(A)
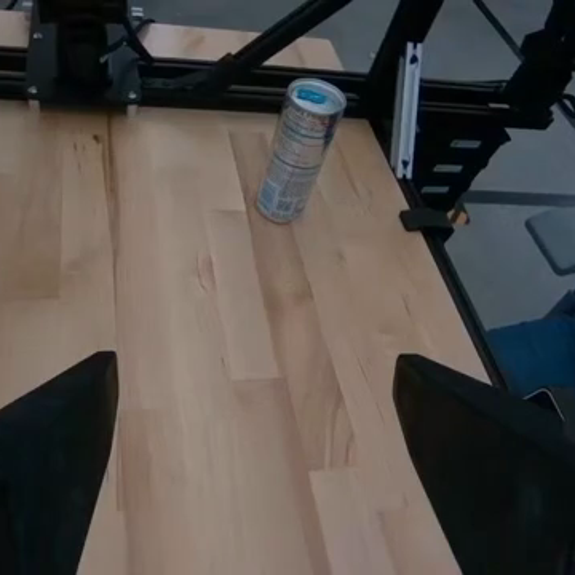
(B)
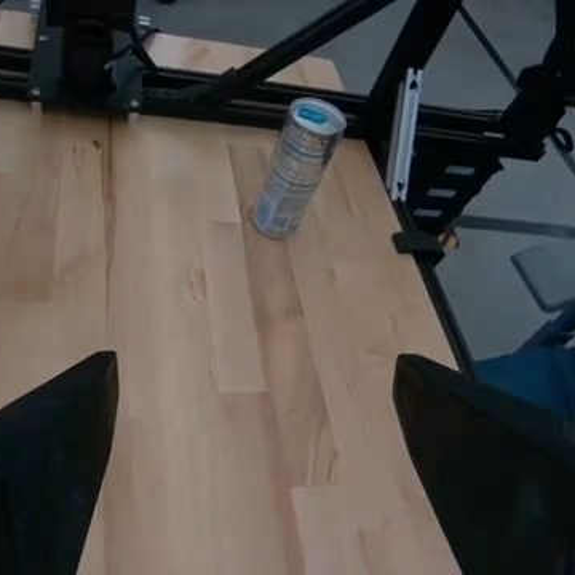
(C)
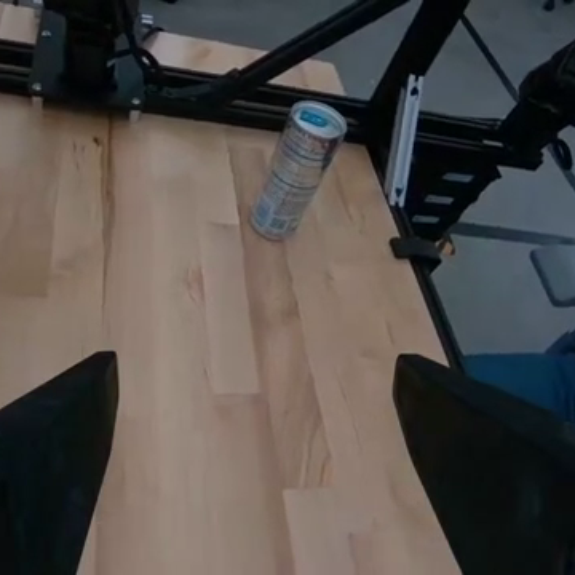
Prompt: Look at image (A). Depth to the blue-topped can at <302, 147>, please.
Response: 463 mm

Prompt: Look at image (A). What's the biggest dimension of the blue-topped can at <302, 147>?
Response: 141 mm

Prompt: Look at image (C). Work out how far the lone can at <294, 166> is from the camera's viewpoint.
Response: 470 mm

